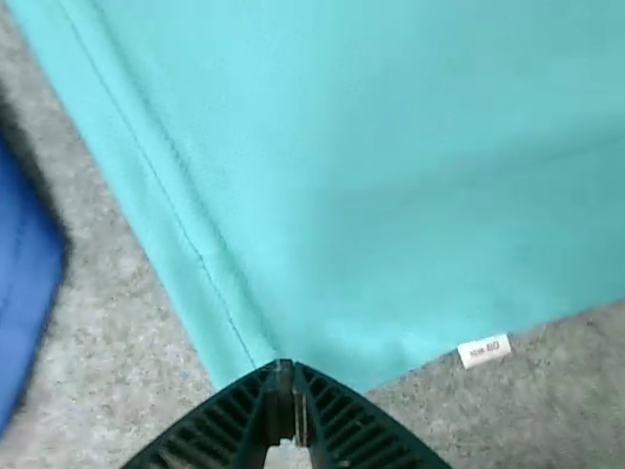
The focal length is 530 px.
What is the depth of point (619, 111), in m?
0.13
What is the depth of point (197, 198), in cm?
14.0
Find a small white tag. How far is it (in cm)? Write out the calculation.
Location: (485, 350)
Edge pixels: (460, 358), (509, 341)
Size in the image = √((509 - 460)² + (358 - 341)²) = 52 px
Actual size ≈ 1.5 cm
Depth = focal length × actual size / size in the image = 530 × 1.5 / 52 = 15.3 cm
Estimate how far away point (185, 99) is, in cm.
13.0
